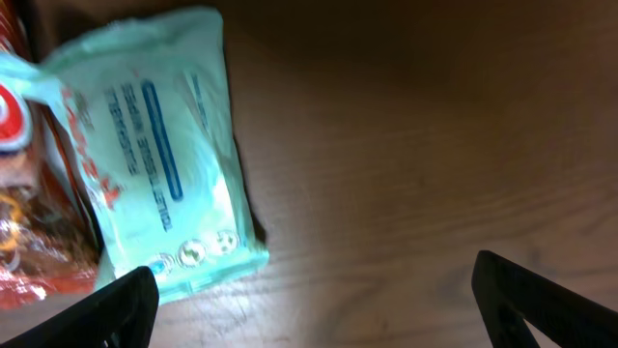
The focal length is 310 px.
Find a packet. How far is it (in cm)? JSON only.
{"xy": [129, 83], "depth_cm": 11.3}
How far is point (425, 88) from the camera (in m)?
0.178
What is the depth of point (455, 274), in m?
0.226
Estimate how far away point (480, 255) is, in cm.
9.2
